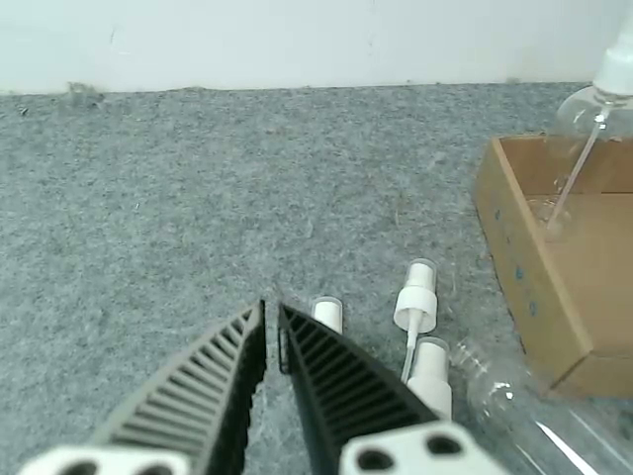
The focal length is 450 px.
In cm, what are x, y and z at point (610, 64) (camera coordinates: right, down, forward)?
(14.5, -8.7, 21.9)

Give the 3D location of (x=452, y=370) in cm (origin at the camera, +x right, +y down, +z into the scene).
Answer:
(6.7, 6.2, 21.8)

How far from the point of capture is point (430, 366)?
0.666 feet

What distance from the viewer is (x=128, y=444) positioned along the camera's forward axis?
3.08 inches

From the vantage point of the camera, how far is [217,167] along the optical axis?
303mm

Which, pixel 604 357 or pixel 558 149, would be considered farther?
pixel 558 149

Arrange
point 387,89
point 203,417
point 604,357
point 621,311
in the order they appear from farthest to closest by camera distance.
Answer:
point 387,89 → point 621,311 → point 604,357 → point 203,417

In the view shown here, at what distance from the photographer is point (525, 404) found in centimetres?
20.8

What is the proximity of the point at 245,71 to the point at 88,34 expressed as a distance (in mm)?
127

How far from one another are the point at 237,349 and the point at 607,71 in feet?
0.746

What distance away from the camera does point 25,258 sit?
262mm

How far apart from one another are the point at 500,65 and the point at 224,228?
0.287 m

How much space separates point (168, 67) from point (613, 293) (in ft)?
1.190

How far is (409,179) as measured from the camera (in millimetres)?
295

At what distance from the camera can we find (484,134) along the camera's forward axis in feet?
1.064

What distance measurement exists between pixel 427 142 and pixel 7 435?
11.75 inches

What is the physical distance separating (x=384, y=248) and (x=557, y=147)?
0.376 ft

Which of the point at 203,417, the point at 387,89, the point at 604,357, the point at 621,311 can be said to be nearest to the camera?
the point at 203,417

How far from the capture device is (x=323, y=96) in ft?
1.172

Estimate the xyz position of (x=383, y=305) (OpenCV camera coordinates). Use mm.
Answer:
(36, 34, 238)

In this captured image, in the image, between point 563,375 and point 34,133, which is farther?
point 34,133

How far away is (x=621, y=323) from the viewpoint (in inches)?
9.33

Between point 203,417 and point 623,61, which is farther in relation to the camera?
point 623,61
